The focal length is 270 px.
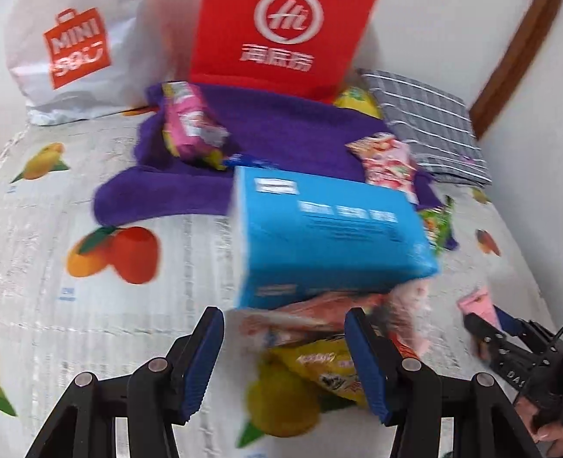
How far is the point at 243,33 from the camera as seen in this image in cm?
27.5

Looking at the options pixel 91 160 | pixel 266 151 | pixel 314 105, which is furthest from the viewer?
pixel 314 105

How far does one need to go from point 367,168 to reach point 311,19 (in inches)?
8.53

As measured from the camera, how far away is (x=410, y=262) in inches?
6.85

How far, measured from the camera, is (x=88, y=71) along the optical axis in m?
0.217

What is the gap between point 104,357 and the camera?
0.423 ft

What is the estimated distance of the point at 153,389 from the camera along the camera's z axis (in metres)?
0.059

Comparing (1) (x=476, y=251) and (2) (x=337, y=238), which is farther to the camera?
(1) (x=476, y=251)

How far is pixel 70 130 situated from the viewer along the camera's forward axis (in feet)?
0.823

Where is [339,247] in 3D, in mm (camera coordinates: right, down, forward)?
(36, 11, 161)

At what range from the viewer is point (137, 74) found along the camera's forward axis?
10.31 inches

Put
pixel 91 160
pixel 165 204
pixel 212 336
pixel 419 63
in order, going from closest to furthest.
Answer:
pixel 212 336 < pixel 165 204 < pixel 91 160 < pixel 419 63

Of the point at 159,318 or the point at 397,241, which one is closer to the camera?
the point at 159,318

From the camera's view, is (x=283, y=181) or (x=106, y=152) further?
(x=106, y=152)

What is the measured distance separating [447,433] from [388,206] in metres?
0.206

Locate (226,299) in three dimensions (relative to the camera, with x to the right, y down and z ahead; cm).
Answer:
(-4.0, 5.0, 18.2)

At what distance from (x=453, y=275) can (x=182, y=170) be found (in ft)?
1.048

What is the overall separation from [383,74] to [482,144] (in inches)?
15.50

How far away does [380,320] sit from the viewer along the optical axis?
17.3 centimetres

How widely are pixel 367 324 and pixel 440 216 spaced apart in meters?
0.193

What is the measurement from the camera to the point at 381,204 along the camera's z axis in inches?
7.88

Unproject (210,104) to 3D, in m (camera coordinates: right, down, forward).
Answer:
(-0.097, -0.171, 0.328)

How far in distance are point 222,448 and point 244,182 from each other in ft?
0.562
